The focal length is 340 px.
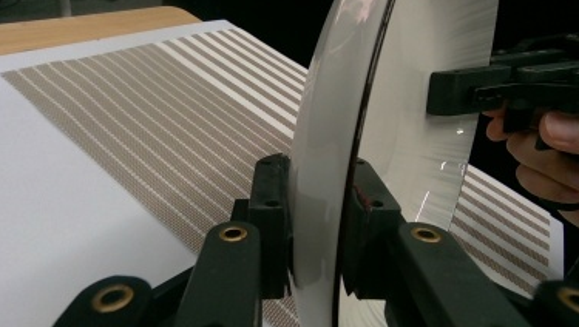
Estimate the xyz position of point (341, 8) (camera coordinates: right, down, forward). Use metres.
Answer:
(0.011, -0.033, 0.072)

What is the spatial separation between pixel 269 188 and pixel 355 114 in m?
0.034

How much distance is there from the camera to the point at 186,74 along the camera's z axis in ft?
1.152

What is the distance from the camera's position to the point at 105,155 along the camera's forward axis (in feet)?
0.801

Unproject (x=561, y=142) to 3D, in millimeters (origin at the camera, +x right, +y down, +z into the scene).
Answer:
(143, -11, 181)

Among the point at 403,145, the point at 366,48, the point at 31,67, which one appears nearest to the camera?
the point at 366,48

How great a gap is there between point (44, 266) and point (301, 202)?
0.177 meters

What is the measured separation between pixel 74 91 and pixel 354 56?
0.966 ft

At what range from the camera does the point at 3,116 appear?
242mm

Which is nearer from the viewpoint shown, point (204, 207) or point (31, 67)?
point (204, 207)

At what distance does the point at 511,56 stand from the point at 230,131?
215mm

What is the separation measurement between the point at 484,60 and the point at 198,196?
0.199 metres

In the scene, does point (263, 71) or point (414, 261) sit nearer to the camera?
point (414, 261)

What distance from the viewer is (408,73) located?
0.171m

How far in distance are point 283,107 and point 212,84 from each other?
79 millimetres

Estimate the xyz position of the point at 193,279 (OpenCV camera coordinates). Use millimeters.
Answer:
(-17, 20, 57)

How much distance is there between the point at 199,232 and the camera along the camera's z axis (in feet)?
0.726

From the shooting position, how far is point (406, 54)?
0.540 feet

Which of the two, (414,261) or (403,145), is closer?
(414,261)

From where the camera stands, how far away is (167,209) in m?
0.227

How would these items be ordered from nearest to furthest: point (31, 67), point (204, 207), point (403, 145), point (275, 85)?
point (403, 145)
point (204, 207)
point (31, 67)
point (275, 85)

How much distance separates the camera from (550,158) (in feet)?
0.705

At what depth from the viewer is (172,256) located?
0.670 ft
